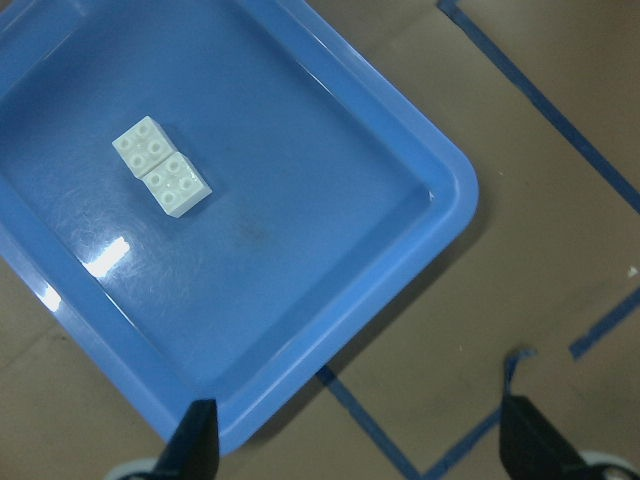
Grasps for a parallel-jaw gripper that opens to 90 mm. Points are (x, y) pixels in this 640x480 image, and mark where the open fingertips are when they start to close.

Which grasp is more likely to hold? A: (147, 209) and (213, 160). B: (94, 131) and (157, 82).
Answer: A

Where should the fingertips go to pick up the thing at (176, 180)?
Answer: [[135, 193], [196, 144]]

